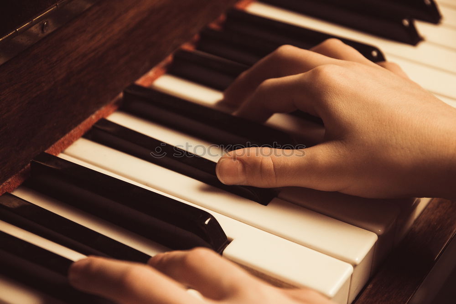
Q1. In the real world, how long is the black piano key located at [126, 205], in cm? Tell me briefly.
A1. 8.7 centimetres.

